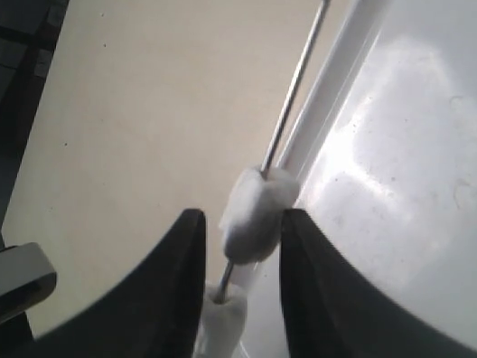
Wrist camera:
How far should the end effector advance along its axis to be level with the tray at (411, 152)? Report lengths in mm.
80 mm
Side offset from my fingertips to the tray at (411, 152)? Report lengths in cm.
7.5 cm to the right
